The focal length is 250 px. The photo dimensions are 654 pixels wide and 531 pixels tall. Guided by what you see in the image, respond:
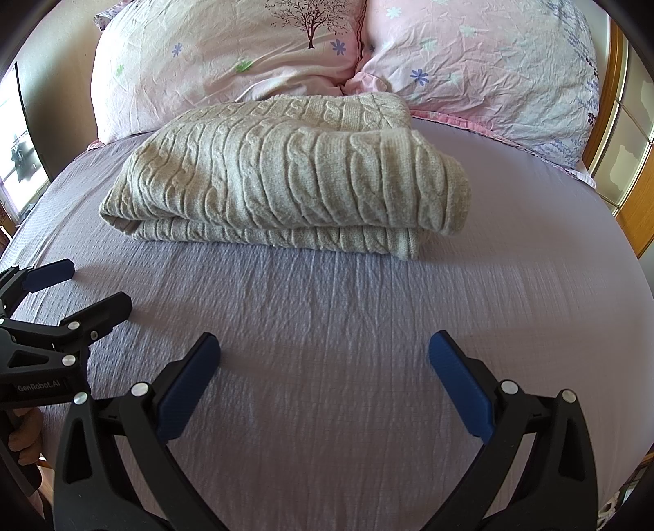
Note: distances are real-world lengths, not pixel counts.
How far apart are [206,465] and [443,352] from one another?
0.372 feet

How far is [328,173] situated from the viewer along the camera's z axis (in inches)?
3.68

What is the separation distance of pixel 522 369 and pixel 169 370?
0.17 meters

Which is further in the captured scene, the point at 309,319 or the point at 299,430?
the point at 309,319

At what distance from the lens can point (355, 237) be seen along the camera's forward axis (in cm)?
13.2

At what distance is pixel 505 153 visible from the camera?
0.851ft

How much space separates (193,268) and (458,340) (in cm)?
15.4

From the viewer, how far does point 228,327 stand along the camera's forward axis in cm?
11.5

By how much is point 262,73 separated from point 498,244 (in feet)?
1.09

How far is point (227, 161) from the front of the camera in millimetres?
110

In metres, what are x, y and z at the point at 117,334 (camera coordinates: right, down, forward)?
(-0.126, 0.039, 0.107)

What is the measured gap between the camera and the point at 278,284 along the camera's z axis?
0.13m

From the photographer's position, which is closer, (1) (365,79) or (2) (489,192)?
(2) (489,192)

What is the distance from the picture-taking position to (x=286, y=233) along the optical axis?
0.450ft

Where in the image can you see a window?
(15, 159)

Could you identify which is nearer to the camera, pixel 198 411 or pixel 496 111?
pixel 198 411

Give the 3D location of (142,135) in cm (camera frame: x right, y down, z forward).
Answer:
(-30.6, -22.0, 28.6)

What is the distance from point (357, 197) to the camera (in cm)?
9.6
